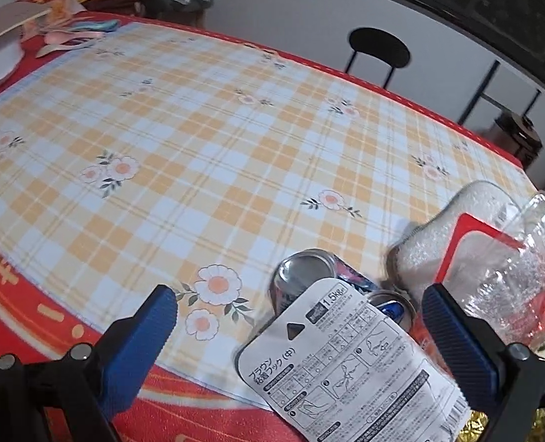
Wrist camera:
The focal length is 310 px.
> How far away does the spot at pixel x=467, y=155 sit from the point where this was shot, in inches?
19.9
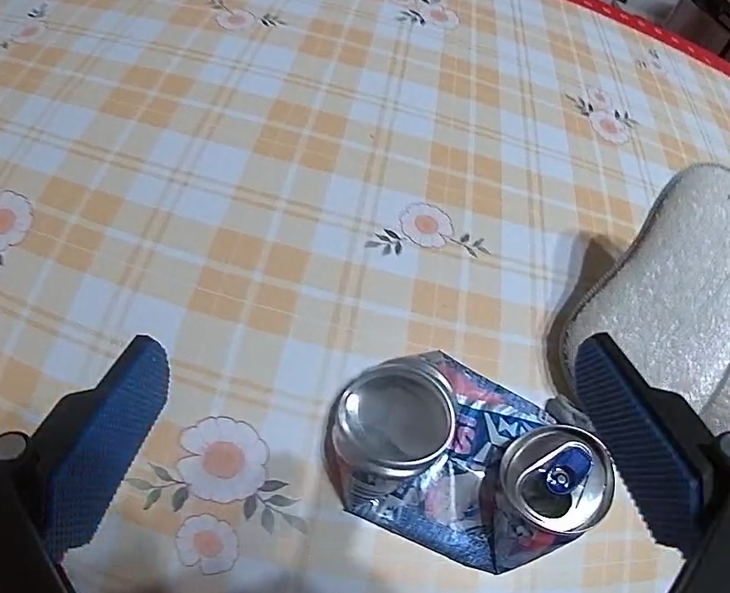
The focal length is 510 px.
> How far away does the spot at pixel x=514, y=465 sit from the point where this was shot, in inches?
8.0
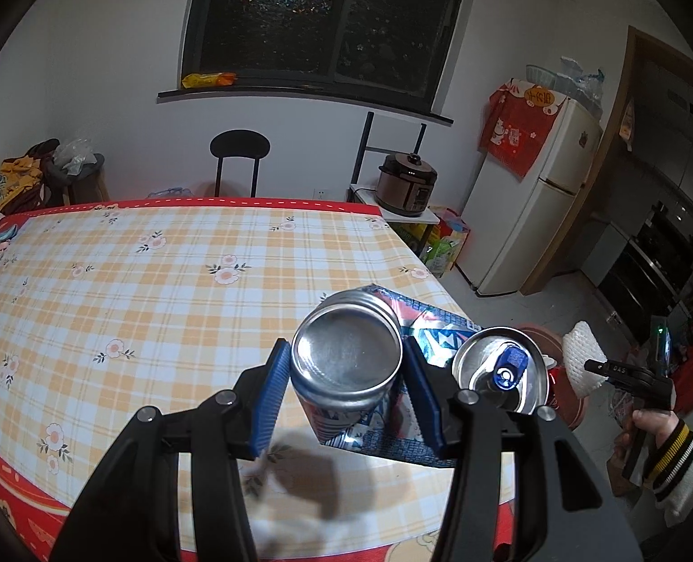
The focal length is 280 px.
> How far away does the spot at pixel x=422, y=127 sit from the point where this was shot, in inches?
53.5
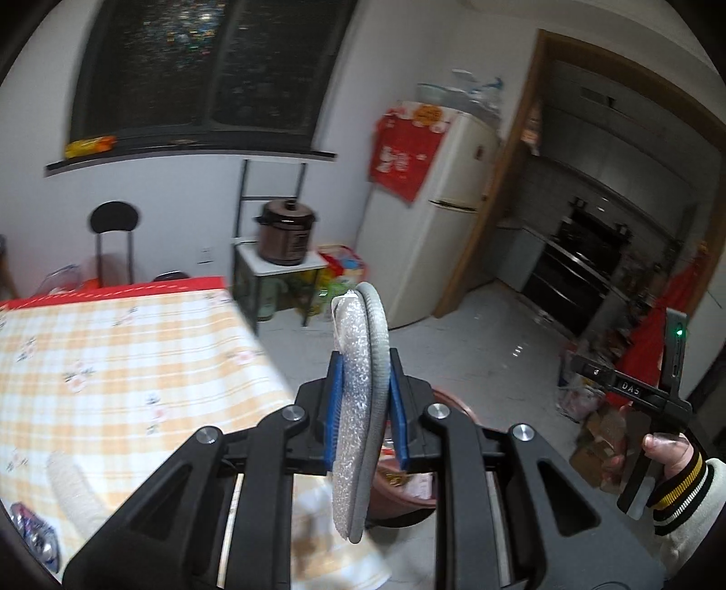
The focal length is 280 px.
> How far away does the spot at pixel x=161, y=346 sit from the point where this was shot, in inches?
14.9
